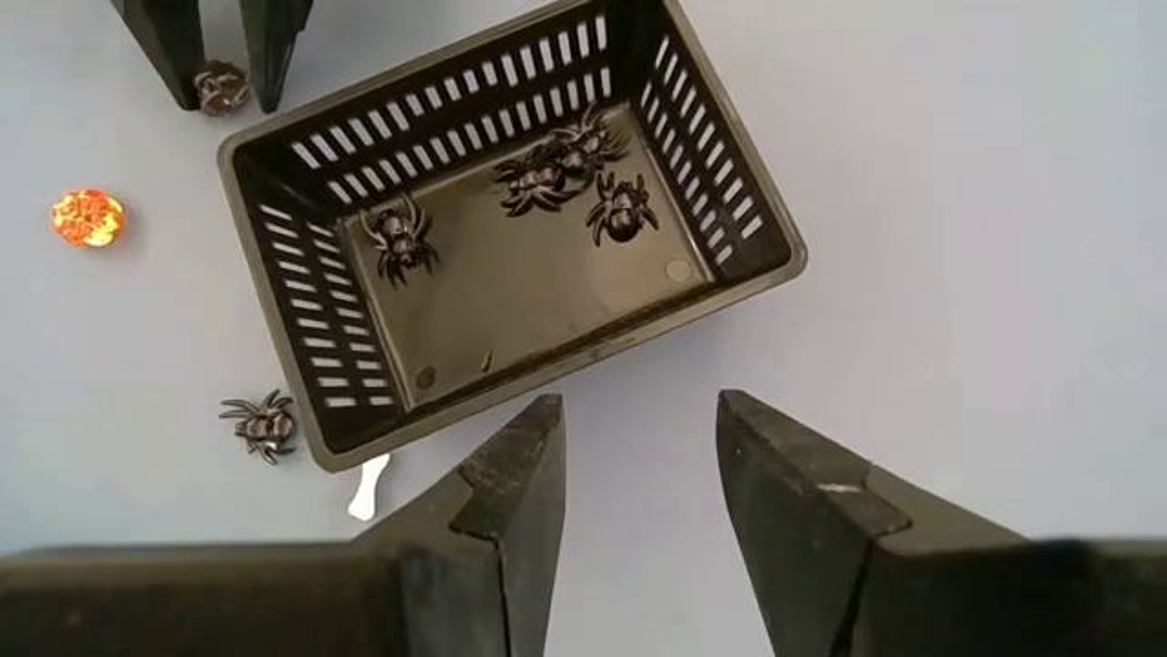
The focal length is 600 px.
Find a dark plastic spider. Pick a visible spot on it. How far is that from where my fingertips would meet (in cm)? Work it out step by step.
Where the fingertips would meet: at (638, 429), depth ≈ 10.9 cm
Dark plastic spider: at (261, 424), depth ≈ 22.5 cm
Ahead = object depth − fingertip depth = 22.5 − 10.9 = 11.6 cm
Right of the fingertips ≈ -13.1 cm
Down from the fingertips ≈ 1.8 cm
Distance = √(ahead² + right² + down²) = √(11.6² + (-13.1)² + 1.8²) = 17.6 cm
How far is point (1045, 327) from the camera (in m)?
0.219
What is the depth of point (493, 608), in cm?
5.7
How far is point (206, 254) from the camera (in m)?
0.241
